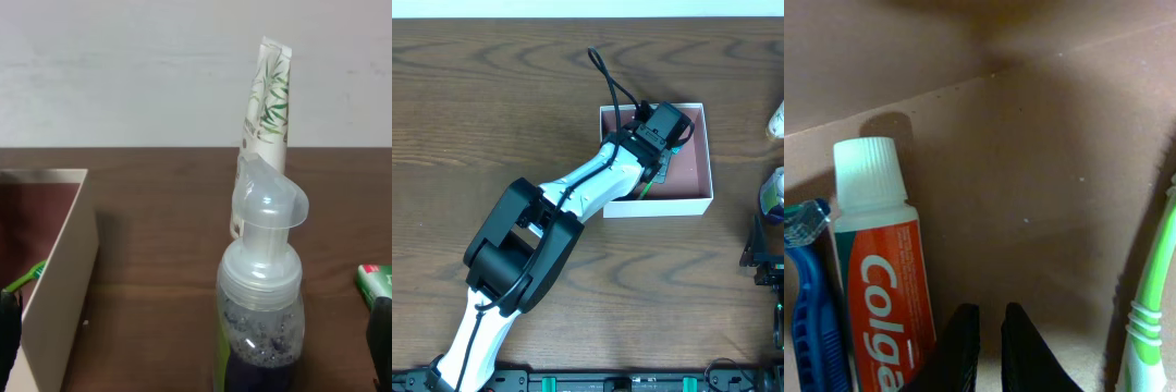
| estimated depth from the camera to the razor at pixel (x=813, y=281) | 0.10 metres. |
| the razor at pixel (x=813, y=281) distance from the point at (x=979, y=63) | 0.08 metres. |
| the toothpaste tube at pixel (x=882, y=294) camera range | 0.09 metres. |
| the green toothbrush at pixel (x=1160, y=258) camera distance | 0.10 metres. |
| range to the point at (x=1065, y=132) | 0.11 metres. |
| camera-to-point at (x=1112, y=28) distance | 0.10 metres. |
